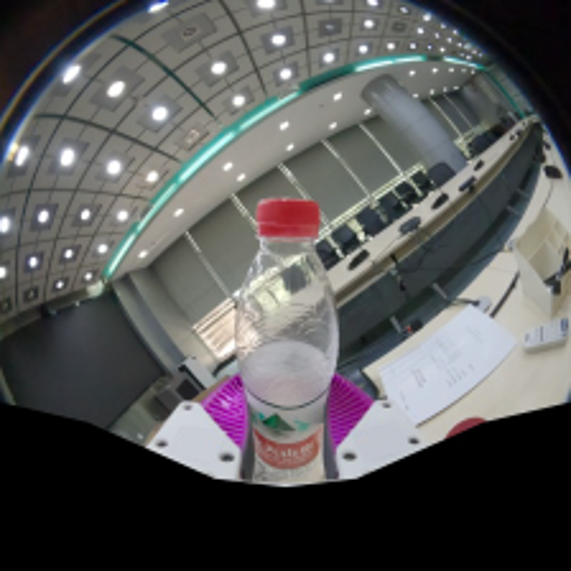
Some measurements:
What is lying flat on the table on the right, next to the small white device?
White printed paper
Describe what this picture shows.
A gripper with purple fingers holds a clear plastic bottle with a red cap in a large meeting room with long tables, dark chairs and many ceiling lights.
If I'm looking through this camera, how far away is the bottle near (x=286, y=345)? Answer in a sentence.
It's 0.09 m away.
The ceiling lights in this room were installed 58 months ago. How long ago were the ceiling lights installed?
58 months ago
How far is the point at (x=177, y=289) from where the picture was taken? Tell me briefly.
Somewhere near 4.98 m.
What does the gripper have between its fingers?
It is holding a clear plastic bottle with a red cap.
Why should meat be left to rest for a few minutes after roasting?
Resting helps the meat keep its juices when it is cut.
